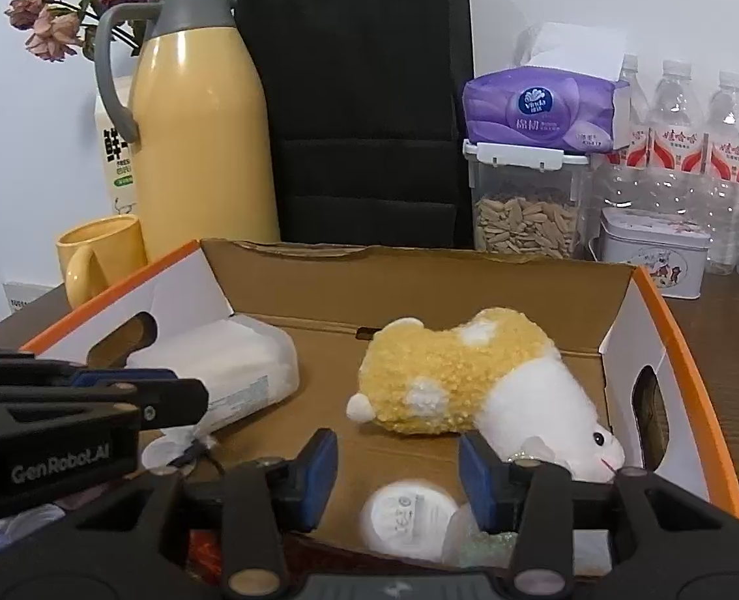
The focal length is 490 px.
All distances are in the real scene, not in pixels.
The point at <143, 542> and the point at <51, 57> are 59.8 cm apart.
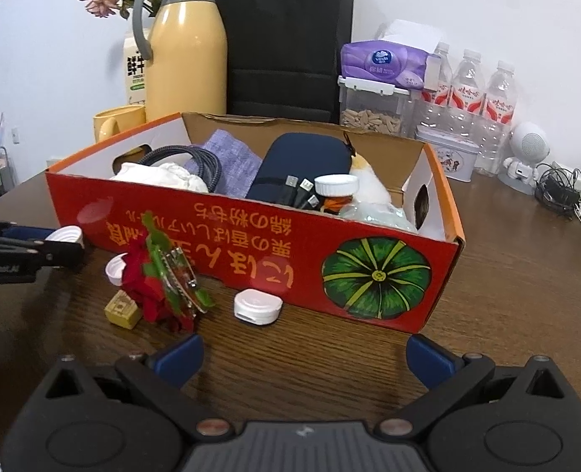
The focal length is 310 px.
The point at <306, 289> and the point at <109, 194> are 15.2 cm apart.
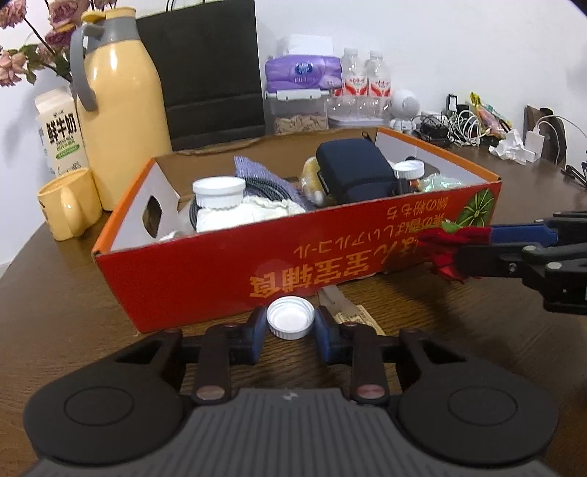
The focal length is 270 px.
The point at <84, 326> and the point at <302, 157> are 33.1 cm apart.
